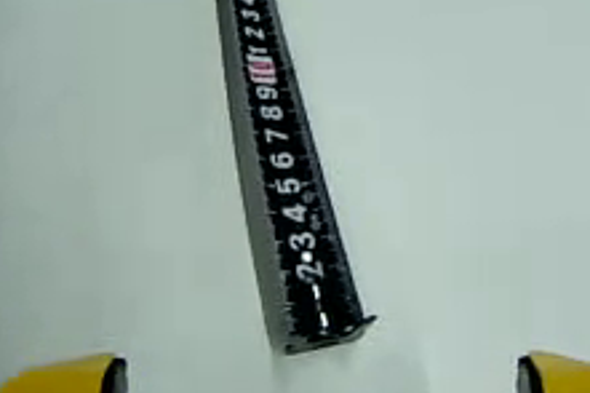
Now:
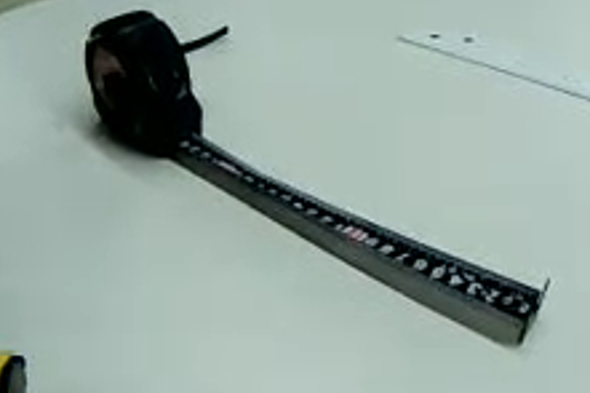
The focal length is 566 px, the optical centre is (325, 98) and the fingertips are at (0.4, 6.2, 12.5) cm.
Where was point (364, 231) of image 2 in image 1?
[277, 73]
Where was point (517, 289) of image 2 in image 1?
[344, 288]
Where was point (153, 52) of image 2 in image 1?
out of view
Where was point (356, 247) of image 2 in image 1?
[245, 87]
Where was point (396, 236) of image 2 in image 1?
[298, 105]
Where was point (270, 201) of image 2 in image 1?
out of view
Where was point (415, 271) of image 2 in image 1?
[267, 165]
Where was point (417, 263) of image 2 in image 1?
[281, 156]
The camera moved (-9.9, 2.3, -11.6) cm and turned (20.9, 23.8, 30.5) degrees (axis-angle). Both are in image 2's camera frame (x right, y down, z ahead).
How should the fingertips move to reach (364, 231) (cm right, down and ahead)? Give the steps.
Same point in image 1: (277, 73)
Lens distortion: small
With the camera's turn undone = (277, 73) rotated by (-20.9, -23.8, -30.5) degrees = (68, 396)
Parallax in x = 68 - 364 = -296 px
Pixels from centre = 68 - 325 = -257 px
Depth = (focal length · move right - pixels from centre · move ahead) / parallax = (566 · (-9.9) - (-257) · (-11.6)) / (-296) = (-5603.4 - 2981.2) / (-296) = -8584.6 / (-296) = 29.0 cm
Right of the camera = (x - centre x) · depth / focal length = (364 - 325) · 29.0 / 566 = 2.0 cm
Down from the camera = (y - centre y) · depth / focal length = (231 - 98) · 29.0 / 566 = 6.8 cm
From the fingertips = (right, down, depth) - fingertips = (2.0, 6.8, 29.0) - (0.4, 6.2, 12.5) = (1.6, 0.6, 16.5) cm
Between the fingers? no
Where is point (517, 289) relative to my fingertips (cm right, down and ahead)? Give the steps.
Same point in image 1: (344, 288)
Lens distortion: large, but it has little effect on this depth
With the camera's turn undone = (344, 288) rotated by (-20.9, -23.8, -30.5) degrees = (274, 590)
Parallax in y = 590 - 289 = 301 px
Pixels from centre = 590 - 98 = 492 px
Depth = (focal length · move down - pixels from centre · move ahead) / parallax = (566 · 2.3 - 492 · (-11.6)) / 301 = (1301.8 - (-5707.2)) / 301 = 7009 / 301 = 23.3 cm
Right of the camera ≈ 8.6 cm
Down from the camera ≈ 8.5 cm
From the fingertips = (right, down, depth) - fingertips = (8.6, 8.5, 23.3) - (0.4, 6.2, 12.5) = (8.2, 2.3, 10.8) cm
Between the fingers? no
